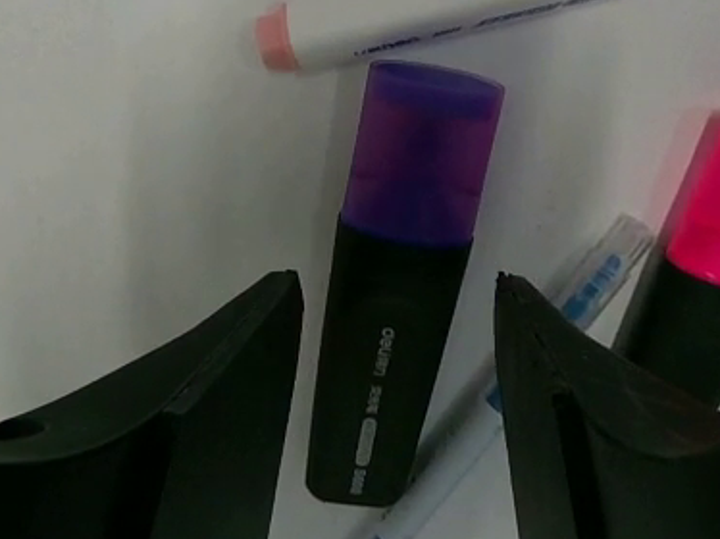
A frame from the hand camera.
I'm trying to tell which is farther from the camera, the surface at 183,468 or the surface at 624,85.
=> surface at 624,85
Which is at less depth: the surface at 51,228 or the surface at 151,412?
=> surface at 151,412
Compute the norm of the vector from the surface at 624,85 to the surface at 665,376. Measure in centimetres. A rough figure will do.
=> 6
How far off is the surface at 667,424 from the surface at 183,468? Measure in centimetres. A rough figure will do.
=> 5
